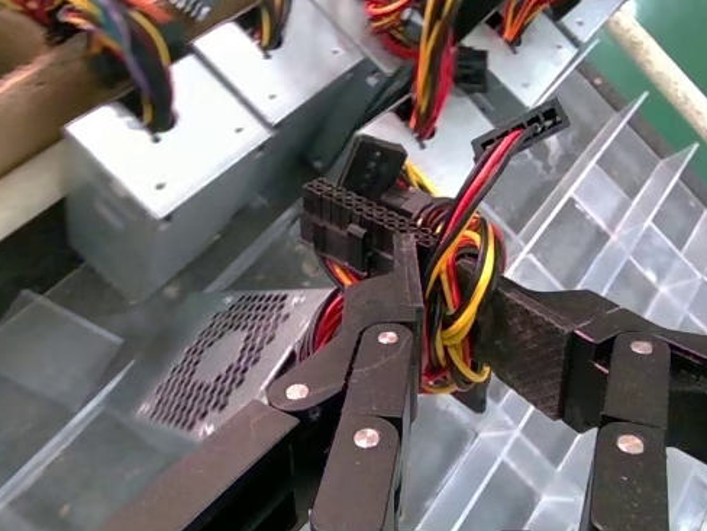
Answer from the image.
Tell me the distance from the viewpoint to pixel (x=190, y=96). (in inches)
Maybe 13.3 inches.
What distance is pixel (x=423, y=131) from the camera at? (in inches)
Looks like 14.7 inches.
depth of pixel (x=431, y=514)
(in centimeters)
Somewhere near 46.9 centimeters.
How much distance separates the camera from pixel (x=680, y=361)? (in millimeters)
That's 115 millimeters.
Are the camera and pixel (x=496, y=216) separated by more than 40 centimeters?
yep
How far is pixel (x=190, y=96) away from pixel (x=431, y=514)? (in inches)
Around 13.2 inches, point to point.
